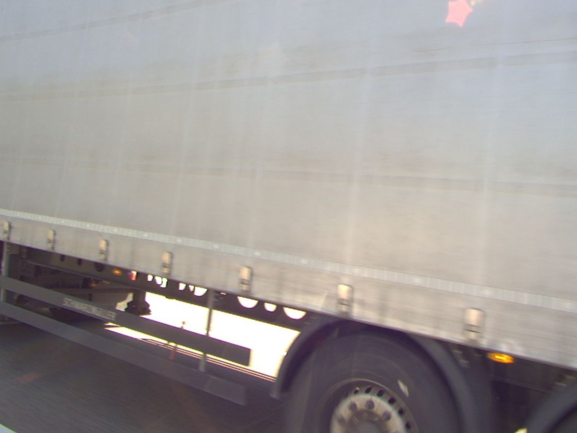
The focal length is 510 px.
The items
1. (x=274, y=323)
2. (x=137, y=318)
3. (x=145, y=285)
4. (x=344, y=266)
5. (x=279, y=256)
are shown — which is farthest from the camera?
(x=137, y=318)

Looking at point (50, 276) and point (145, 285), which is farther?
point (50, 276)

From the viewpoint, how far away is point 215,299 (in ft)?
12.5

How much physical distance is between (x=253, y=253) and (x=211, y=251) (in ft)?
1.04

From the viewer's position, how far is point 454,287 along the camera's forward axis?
2106 millimetres

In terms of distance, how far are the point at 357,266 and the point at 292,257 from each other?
0.42 metres

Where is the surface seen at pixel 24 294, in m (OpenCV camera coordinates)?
(-2.49, 0.72, 5.03)

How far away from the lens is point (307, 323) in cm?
301

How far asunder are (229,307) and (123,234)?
87 centimetres

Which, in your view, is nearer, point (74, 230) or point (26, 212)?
point (74, 230)

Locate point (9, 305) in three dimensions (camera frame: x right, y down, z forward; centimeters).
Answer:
(-255, 79, 488)

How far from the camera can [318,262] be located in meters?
2.63

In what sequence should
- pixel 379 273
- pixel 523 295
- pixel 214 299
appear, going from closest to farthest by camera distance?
1. pixel 523 295
2. pixel 379 273
3. pixel 214 299

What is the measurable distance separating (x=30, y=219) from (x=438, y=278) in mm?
3490

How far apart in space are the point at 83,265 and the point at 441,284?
9.70 feet

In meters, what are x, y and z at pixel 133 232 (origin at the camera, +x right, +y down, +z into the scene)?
(-1.04, 0.11, 3.55)

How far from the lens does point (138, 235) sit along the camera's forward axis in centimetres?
351

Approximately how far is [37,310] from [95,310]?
633 mm

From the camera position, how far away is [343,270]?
2.53 metres

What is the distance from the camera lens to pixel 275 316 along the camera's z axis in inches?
127

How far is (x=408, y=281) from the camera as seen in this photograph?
2255 millimetres

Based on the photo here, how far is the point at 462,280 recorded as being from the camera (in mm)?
2098

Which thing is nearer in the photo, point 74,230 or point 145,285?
point 74,230
